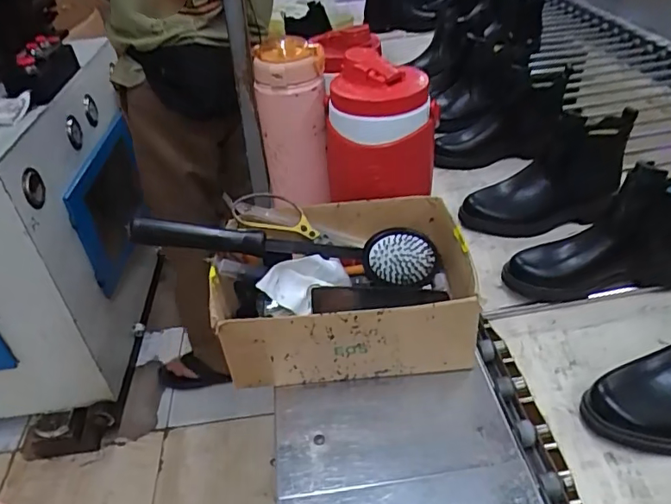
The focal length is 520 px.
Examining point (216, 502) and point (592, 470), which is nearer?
point (592, 470)

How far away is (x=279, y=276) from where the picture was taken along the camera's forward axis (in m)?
0.571

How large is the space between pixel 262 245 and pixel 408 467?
28.2 centimetres

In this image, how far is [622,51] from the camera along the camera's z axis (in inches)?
56.08

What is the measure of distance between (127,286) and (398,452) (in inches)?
50.21

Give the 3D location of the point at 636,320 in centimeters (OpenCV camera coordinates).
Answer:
(36.9, 8.4, 64.3)

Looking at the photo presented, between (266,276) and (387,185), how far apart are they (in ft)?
0.742

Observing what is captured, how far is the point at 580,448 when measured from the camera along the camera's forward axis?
0.522 metres

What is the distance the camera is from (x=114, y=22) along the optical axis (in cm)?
110.6

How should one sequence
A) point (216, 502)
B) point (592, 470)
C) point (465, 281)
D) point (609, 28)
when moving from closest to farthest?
1. point (592, 470)
2. point (465, 281)
3. point (216, 502)
4. point (609, 28)

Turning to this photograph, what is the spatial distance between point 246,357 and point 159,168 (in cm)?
84.0

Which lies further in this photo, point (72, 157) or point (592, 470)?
point (72, 157)

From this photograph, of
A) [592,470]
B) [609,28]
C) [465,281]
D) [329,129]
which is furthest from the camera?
[609,28]

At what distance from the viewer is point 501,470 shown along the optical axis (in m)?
0.475

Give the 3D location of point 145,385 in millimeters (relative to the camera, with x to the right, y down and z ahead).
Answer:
(-555, 389, 1528)

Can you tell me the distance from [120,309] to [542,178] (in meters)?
1.208

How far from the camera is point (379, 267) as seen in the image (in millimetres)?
611

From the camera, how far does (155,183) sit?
132.0cm

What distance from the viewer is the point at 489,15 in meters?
1.346

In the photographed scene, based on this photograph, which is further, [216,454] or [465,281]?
[216,454]

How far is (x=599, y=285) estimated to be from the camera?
67.2cm

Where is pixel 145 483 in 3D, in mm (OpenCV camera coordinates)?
(-472, 574, 1300)

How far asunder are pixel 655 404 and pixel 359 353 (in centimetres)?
29.3
